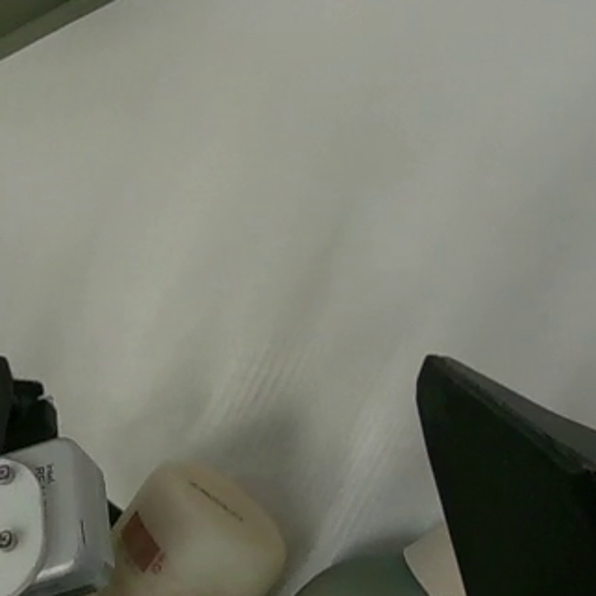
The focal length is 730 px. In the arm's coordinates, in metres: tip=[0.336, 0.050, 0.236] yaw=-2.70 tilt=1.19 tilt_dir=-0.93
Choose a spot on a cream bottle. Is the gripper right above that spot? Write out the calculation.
Cream bottle: at (178, 585)
Going straight down, the gripper lands at: (437, 431)
Gap right in the image ≈ -0.105 m
Gap up in the image ≈ -0.066 m
Image right, in the arm's axes = (cos(yaw), sin(yaw)) = (cos(-2.70), sin(-2.70)) = (-0.904, -0.427)
Image up, in the arm's axes = (-sin(yaw), cos(yaw)) = (0.427, -0.904)
Move = gap right × image right + gap up × image up = -0.105 × (-0.904, -0.427) + (-0.066) × (0.427, -0.904) = (0.067, 0.104) m
New position = tip + move = (0.336, 0.050) + (0.067, 0.104) = (0.403, 0.154) m
Length of the move = √(0.067² + 0.104²) = 0.124 m
Lined up (within 0.02 m)? 0.124 ≥ 0.02, so no
